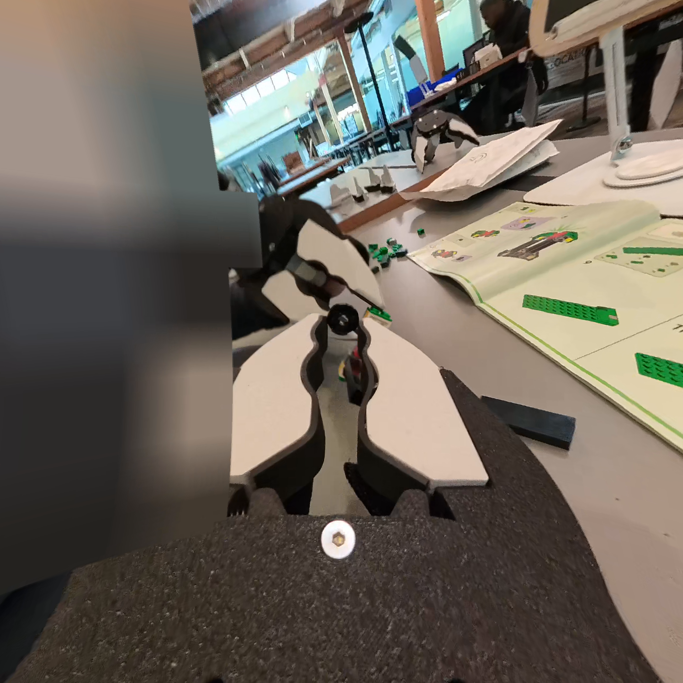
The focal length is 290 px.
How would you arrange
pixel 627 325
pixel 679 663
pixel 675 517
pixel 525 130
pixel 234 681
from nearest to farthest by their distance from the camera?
1. pixel 234 681
2. pixel 679 663
3. pixel 675 517
4. pixel 627 325
5. pixel 525 130

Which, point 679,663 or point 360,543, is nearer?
point 360,543

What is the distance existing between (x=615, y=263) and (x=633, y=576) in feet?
0.762

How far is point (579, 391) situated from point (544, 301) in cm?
9.5

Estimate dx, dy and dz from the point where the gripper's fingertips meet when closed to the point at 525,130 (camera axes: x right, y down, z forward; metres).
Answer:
(0.323, -0.360, 0.359)

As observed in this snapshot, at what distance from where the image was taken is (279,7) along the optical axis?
3.772 meters

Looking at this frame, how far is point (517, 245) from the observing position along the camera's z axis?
295 mm

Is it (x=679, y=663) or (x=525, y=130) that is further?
(x=525, y=130)

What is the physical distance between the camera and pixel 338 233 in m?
0.204

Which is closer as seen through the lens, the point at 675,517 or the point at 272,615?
the point at 272,615

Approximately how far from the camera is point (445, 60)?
484.6cm

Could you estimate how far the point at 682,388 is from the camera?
0.486ft

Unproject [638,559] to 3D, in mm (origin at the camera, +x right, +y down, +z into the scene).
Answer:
(115, 85, 112)

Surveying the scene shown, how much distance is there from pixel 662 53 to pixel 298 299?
9.219 ft

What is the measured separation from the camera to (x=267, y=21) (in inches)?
150.33

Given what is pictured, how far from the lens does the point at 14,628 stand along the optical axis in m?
0.198

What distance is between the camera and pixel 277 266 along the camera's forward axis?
0.236 meters

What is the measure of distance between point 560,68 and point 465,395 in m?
6.275

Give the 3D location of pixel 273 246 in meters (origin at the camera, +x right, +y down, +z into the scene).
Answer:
(-0.054, -0.075, 0.228)

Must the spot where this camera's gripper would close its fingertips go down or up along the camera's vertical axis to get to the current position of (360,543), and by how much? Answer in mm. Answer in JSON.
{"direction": "down", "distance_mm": 44}

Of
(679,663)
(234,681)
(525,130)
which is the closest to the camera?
(234,681)

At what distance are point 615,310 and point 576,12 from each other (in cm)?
33.1

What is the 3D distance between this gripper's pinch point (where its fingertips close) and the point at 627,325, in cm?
19.4

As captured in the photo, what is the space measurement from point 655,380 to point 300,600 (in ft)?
0.694

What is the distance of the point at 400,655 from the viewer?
38mm

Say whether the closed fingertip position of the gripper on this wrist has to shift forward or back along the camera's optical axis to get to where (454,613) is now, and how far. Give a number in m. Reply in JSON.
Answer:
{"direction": "back", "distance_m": 0.102}

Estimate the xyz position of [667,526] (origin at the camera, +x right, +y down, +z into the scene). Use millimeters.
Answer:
(131, 74, 115)
